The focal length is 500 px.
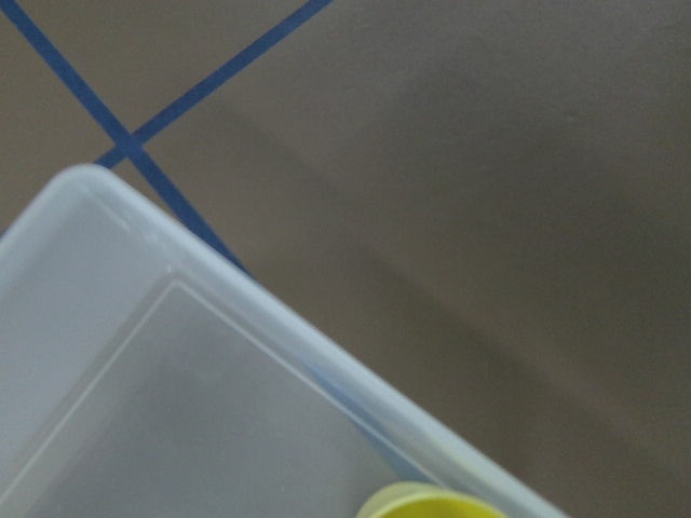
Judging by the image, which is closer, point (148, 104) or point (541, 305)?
point (541, 305)

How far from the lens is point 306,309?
0.269m

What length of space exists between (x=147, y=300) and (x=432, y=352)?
0.153 meters

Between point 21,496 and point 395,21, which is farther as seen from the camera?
point 395,21

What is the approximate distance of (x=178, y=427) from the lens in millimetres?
252

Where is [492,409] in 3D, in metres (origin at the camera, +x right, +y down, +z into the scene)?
(0.075, 0.076, 0.258)

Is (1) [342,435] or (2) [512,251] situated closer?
(1) [342,435]

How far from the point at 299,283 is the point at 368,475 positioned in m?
0.104

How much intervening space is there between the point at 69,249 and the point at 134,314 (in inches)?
2.09

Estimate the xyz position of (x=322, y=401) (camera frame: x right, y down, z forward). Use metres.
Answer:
(-0.012, 0.071, 0.256)

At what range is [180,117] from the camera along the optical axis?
296 millimetres

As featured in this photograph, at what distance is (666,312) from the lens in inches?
10.68

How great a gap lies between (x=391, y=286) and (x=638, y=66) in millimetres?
209

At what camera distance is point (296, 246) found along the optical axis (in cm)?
27.8

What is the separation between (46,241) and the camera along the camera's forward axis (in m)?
0.275

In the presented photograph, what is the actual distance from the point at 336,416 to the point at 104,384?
0.120m

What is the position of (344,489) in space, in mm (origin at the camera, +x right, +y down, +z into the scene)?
(-1, 111, 246)

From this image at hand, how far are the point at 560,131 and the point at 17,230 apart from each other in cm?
31.5

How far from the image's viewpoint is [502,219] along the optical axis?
283 millimetres

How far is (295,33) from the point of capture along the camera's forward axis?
0.311 meters

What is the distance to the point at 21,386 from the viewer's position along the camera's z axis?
0.836ft
